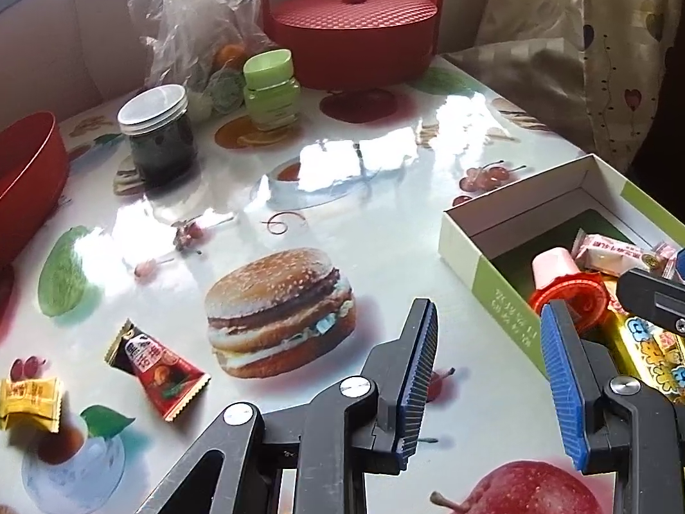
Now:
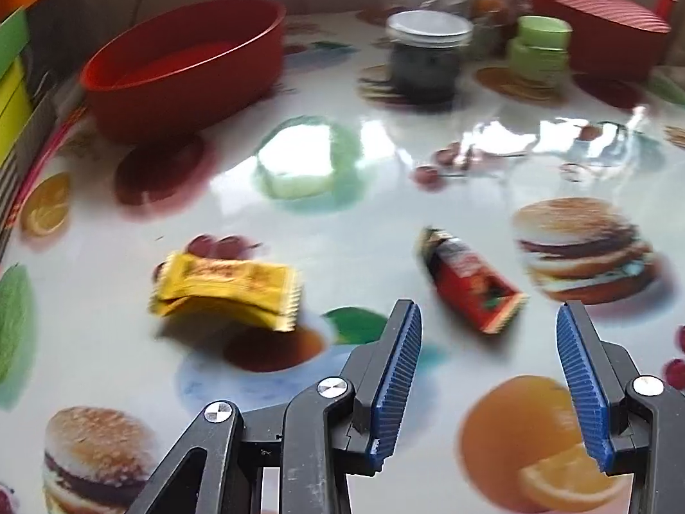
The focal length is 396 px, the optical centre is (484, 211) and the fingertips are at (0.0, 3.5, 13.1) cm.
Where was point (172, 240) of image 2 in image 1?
[3, 367]
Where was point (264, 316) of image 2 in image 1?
[44, 422]
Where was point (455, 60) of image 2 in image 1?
[186, 129]
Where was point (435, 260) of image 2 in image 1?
[126, 358]
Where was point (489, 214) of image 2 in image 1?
[191, 294]
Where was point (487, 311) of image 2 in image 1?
[169, 400]
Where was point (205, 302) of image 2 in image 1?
[17, 417]
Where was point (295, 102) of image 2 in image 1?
[70, 213]
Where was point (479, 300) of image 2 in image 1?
[161, 390]
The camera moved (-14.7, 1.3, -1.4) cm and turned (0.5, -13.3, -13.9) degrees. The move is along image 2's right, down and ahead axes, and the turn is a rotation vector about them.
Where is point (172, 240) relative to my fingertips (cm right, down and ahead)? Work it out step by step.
Same point in image 1: (3, 367)
Lens distortion: too large to triangulate
Estimated depth ≈ 18.0 cm
Right of the camera ≈ -18.5 cm
Down from the camera ≈ 1.7 cm
From the fingertips = (right, down, depth) − fingertips = (-18.5, 1.7, 18.0) − (0.0, 3.5, 13.1) = (-18.5, -1.8, 4.9) cm
Would the fingertips close on that exact spot? no
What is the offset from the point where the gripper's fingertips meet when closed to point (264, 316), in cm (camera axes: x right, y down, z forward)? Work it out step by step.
Same point in image 1: (44, 422)
Lens distortion: too large to triangulate
Estimated depth ≈ 15.3 cm
Right of the camera ≈ -9.9 cm
Down from the camera ≈ 4.7 cm
From the fingertips = (right, down, depth) − fingertips = (-9.9, 4.7, 15.3) − (0.0, 3.5, 13.1) = (-9.9, 1.2, 2.2) cm
Would the fingertips close on that exact spot? no
